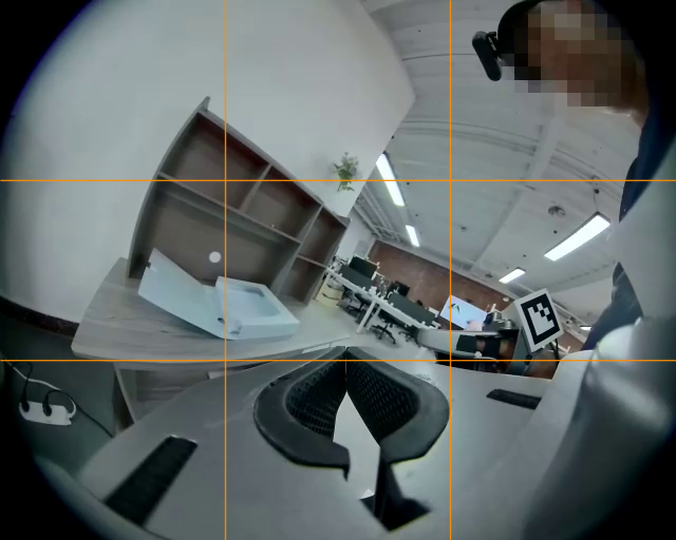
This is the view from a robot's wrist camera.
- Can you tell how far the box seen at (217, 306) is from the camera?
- 0.49 metres.
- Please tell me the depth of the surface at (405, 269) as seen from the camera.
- 4.66 metres.
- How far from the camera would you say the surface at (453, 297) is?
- 3.84 metres.
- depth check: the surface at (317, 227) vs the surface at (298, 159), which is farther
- The surface at (317, 227).
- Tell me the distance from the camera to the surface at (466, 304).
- 3.64 metres.
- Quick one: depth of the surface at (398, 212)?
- 3.59 metres.
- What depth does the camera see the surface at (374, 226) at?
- 4.18 metres.
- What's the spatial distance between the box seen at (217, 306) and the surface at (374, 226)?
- 4.14 metres.
